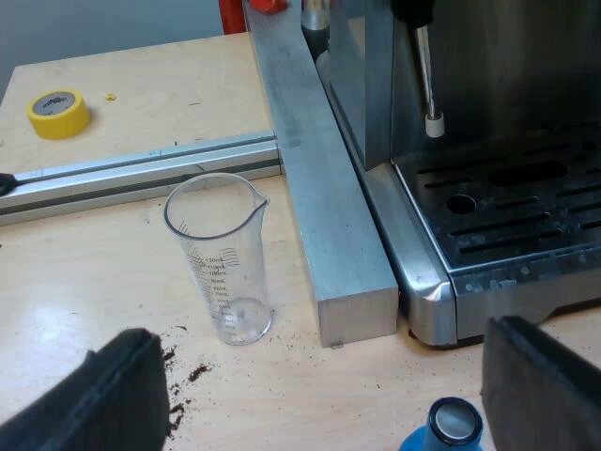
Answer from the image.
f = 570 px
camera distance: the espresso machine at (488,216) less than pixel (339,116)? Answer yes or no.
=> Yes.
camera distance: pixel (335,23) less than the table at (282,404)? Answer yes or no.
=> No.
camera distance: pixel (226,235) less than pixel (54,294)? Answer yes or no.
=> Yes.
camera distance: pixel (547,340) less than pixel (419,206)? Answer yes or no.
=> Yes.
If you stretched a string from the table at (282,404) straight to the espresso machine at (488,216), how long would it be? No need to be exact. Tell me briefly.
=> roughly 179 millimeters
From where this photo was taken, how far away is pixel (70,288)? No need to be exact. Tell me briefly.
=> 434 millimeters or so.
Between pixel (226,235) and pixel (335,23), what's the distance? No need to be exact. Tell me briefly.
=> About 232 millimeters, straight-line.
